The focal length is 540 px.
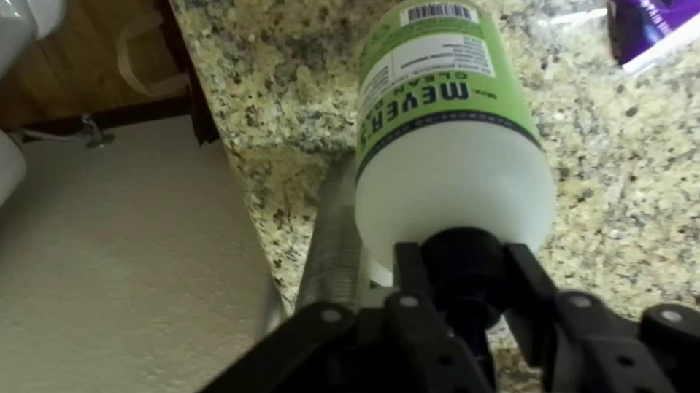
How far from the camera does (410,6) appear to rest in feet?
0.72

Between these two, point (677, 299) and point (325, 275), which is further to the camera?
point (677, 299)

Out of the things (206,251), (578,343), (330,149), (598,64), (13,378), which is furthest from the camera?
(206,251)

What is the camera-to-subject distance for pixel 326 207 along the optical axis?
0.32 meters

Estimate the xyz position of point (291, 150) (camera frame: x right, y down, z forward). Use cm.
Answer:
(-3.9, -3.0, 35.8)

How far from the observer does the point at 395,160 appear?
0.16 meters

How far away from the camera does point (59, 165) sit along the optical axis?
3.451 ft

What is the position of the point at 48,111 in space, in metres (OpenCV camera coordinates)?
(-0.718, -0.201, 1.314)

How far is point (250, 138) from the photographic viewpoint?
14.04 inches

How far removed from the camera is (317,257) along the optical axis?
278 millimetres

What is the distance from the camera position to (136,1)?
1.18 meters

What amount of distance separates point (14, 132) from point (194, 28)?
109.6cm

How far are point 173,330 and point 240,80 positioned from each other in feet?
1.11

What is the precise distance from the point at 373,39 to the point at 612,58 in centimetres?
15.6

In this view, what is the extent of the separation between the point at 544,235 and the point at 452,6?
0.10 meters

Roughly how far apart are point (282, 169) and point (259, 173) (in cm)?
1.6

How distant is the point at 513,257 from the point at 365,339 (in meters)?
0.06

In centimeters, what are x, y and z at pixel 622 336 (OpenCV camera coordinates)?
(5.5, 2.8, 10.4)

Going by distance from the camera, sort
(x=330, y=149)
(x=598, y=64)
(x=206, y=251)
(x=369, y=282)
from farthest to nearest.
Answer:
1. (x=206, y=251)
2. (x=330, y=149)
3. (x=598, y=64)
4. (x=369, y=282)

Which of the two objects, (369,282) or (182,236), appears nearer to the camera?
(369,282)

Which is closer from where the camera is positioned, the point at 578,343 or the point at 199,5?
the point at 578,343

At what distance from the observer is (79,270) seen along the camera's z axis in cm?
71.0

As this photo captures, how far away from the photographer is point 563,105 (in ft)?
1.03
